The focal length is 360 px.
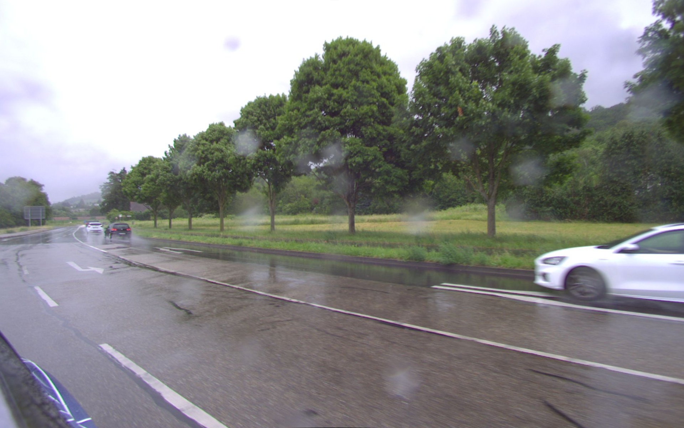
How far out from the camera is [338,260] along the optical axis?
1463 centimetres

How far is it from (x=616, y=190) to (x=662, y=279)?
39355 millimetres

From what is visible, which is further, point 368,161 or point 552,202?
point 552,202

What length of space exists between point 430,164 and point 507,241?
20.4 feet

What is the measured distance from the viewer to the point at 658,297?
6.00m

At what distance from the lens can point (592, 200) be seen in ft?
127

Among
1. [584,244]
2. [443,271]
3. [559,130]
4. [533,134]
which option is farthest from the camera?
[533,134]

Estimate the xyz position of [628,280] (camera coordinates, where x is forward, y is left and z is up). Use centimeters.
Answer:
(623, -512, -115)

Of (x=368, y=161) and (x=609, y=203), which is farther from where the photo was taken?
(x=609, y=203)

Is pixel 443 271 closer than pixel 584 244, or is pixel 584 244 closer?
pixel 443 271

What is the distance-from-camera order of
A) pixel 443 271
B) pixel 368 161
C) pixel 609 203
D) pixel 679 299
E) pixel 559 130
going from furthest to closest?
pixel 609 203
pixel 368 161
pixel 559 130
pixel 443 271
pixel 679 299

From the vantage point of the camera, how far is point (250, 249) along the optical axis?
19.6 m

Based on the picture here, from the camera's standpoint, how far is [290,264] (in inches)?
703

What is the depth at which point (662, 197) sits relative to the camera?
34.4 m

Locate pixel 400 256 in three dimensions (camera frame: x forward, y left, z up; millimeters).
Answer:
(12966, -2324, -1567)

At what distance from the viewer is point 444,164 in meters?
20.7

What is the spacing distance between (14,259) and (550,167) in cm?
2375

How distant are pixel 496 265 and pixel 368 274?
16.1 ft

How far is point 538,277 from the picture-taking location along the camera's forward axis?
9.73 metres

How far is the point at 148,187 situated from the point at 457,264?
4848 cm

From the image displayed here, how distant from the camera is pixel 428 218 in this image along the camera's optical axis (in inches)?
1922

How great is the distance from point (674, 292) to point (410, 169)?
1706 centimetres

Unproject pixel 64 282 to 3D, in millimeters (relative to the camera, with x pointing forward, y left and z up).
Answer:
(8997, 6885, -1721)
